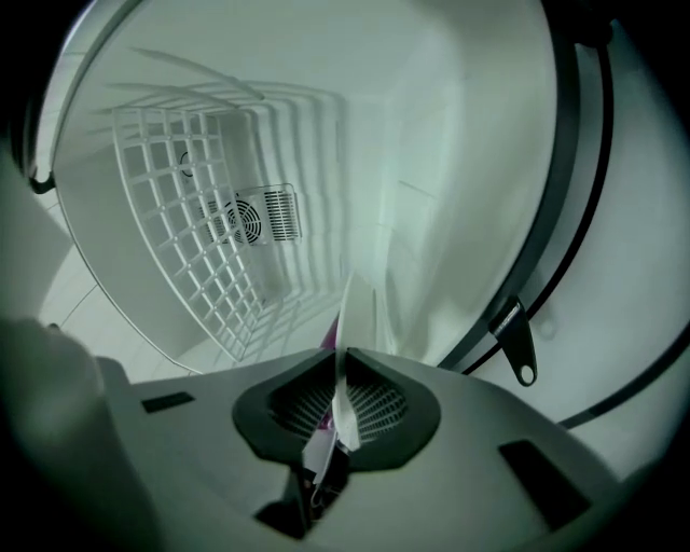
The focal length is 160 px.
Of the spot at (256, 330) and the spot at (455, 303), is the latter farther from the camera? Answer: nope
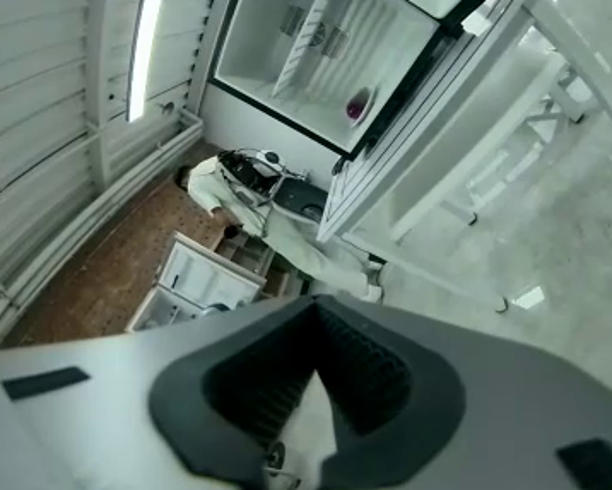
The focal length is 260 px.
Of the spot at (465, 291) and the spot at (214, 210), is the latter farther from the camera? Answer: yep
